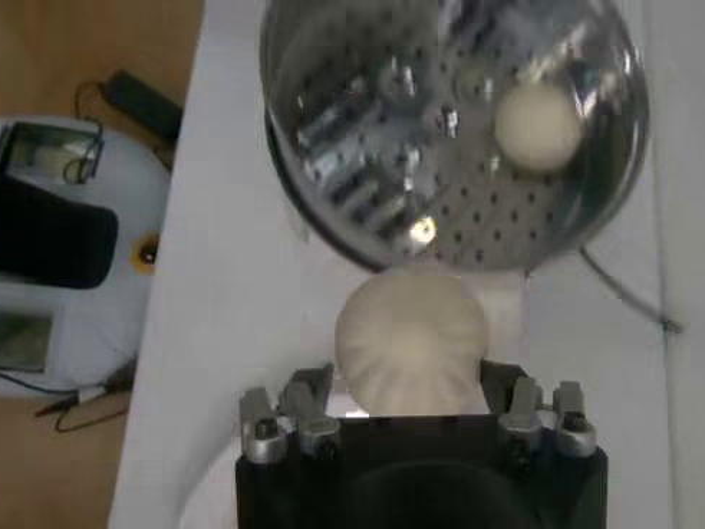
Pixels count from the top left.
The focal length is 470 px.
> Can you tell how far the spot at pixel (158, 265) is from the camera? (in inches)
20.0 inches
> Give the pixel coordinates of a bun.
(411, 334)
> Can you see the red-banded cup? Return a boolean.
False
